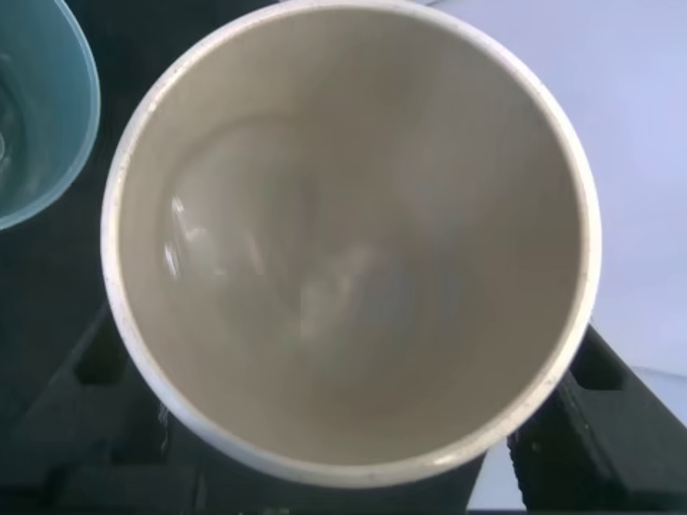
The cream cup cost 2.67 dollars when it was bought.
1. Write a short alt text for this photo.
A view from above into an empty cream cup, with part of a bluish cup at the left edge.
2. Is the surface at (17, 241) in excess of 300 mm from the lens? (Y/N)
N.
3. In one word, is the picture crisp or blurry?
Blurry
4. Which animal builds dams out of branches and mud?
The beaver
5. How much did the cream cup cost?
The cream cup cost 2.67 dollars.
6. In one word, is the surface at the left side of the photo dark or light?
Dark
